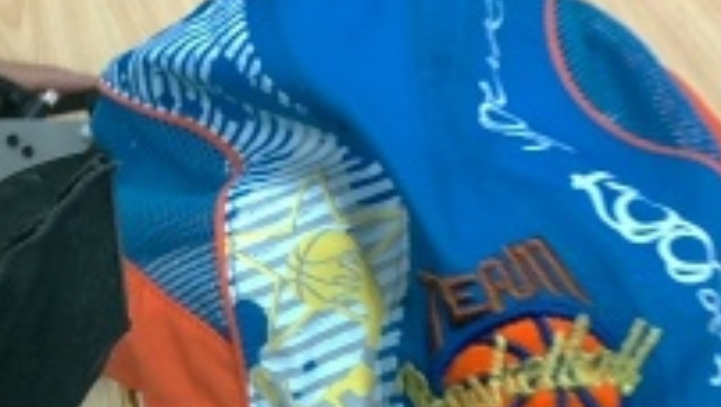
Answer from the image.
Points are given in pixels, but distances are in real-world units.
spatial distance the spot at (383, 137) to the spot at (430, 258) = 2.2 centimeters
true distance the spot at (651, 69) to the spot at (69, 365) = 15.1 centimeters
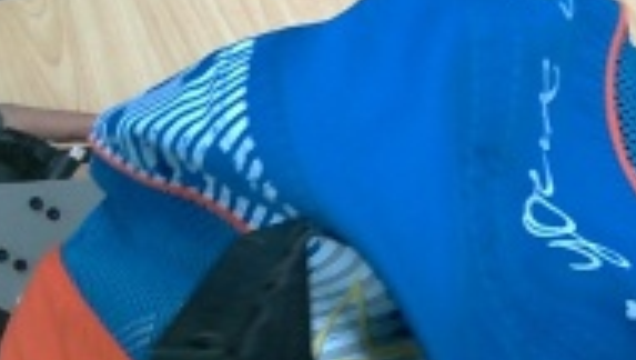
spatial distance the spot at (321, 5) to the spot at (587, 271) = 36.3 centimeters
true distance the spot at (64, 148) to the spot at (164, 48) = 16.1 centimeters
